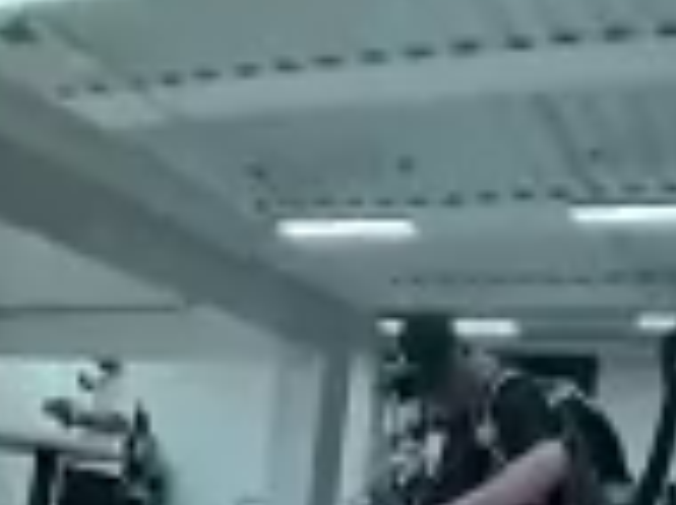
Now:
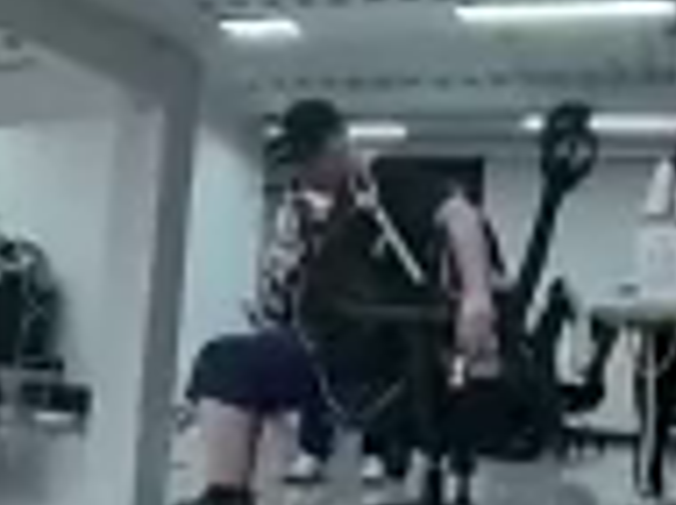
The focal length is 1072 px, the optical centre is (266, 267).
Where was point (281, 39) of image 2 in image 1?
[397, 237]
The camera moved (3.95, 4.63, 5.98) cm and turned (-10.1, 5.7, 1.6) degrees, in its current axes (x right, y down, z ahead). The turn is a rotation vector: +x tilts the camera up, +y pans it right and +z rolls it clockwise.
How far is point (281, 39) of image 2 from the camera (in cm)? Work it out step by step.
Same point in image 1: (397, 237)
Lens distortion: small
Corrected for the turn = (397, 237) rotated by (10.1, -5.7, -1.6) degrees = (287, 43)
Parallax in x = 287 - 281 = 6 px, too small to triangulate
Estimated depth ≈ 502.9 cm
